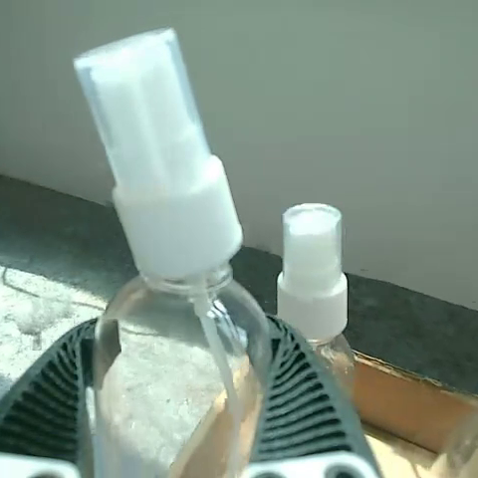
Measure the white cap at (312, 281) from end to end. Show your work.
Real span ≈ 4.3 cm
Opposite edges: (312, 204), (312, 340)
Span in pixels = 340 - 204 = 136 px
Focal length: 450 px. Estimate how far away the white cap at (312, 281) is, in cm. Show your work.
Depth = focal length · real span / span in pixels = 450 · 4.3 / 136 = 14.2 cm
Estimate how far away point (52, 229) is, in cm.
40.7
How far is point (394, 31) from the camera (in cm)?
27.9
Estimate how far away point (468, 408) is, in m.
0.208
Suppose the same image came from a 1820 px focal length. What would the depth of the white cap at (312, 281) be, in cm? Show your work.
Depth = focal length · real span / span in pixels = 1820 · 4.3 / 136 = 57.5 cm
